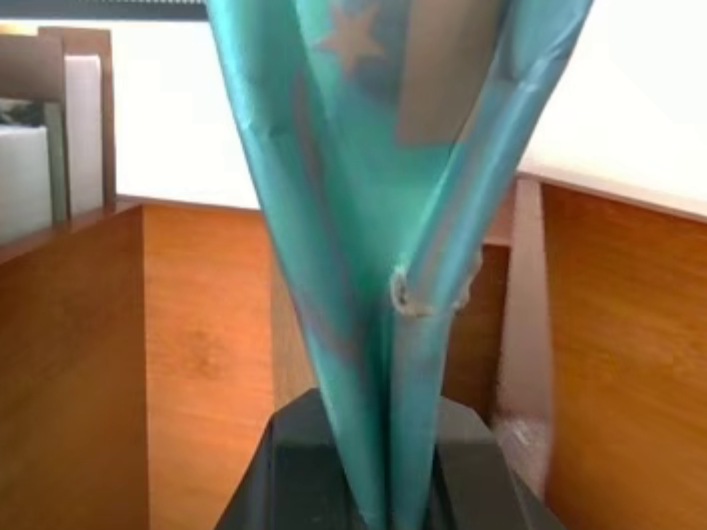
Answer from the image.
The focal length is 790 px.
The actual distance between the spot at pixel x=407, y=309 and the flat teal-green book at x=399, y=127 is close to 16 mm.
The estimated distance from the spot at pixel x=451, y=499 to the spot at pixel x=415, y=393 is 11 mm.
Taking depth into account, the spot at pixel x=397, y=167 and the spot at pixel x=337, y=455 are 26 mm apart.
